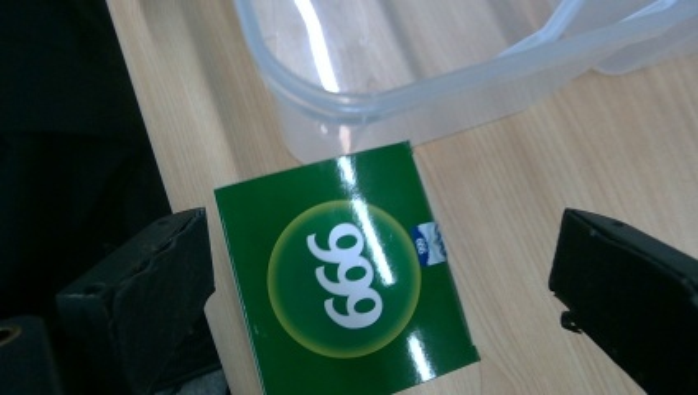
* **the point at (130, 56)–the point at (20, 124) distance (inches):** 2.7
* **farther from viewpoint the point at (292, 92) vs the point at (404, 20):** point at (404, 20)
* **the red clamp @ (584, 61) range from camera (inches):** not in view
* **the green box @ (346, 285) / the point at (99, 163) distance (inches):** 8.1
